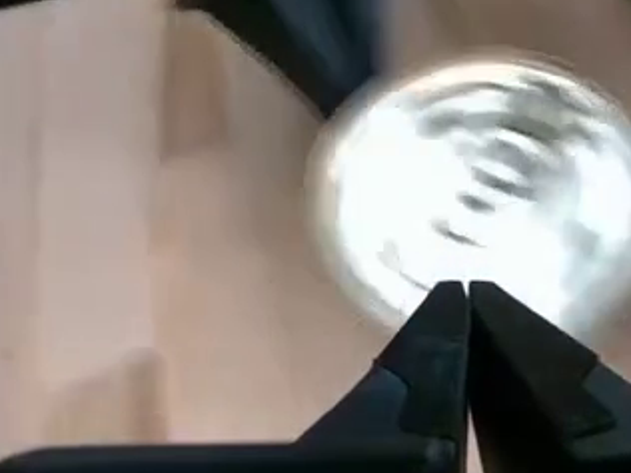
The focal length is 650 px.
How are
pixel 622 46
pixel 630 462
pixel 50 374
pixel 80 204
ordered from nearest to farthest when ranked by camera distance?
1. pixel 630 462
2. pixel 622 46
3. pixel 50 374
4. pixel 80 204

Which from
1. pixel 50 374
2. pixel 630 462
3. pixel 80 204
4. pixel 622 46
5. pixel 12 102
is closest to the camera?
pixel 630 462

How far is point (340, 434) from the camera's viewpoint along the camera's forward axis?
61 mm

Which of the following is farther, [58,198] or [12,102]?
[12,102]

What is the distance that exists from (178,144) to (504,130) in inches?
5.46

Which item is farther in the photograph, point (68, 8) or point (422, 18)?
point (68, 8)

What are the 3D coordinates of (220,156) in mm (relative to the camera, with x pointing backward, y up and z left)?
(-247, 30, 34)

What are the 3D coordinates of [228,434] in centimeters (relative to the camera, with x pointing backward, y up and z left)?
(-20.3, -5.8, 2.5)

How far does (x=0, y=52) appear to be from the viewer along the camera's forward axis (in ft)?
1.04

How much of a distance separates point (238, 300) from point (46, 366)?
0.229ft

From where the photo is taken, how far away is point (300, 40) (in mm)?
195

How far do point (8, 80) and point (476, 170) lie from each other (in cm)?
23.4

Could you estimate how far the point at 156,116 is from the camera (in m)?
0.27

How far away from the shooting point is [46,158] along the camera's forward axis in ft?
0.91

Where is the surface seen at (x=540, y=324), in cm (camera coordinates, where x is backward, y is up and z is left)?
(-8.4, -1.2, -3.0)

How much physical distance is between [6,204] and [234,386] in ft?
0.43

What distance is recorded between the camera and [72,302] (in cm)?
24.3

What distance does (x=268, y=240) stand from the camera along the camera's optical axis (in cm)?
22.5

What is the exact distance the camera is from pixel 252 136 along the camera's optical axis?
0.25 meters

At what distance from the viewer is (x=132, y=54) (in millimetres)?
287

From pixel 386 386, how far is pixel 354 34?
14.9 cm

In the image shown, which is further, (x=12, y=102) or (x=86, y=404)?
(x=12, y=102)

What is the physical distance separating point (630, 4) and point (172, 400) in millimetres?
202
